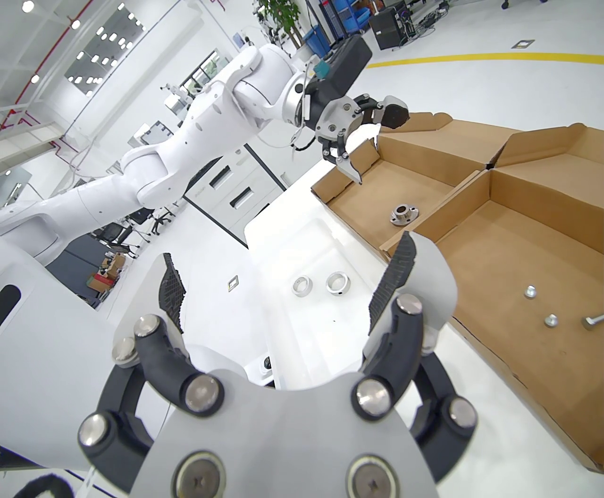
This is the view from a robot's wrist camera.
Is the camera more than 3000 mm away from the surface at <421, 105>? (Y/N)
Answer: N
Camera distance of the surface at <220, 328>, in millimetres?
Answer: 1710 mm
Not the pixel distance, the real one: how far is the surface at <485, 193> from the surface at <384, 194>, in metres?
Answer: 0.207 m
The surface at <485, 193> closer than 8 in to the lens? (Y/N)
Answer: N
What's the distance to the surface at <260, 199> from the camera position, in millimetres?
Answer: 1103 mm
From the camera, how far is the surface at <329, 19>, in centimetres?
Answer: 406.2 cm
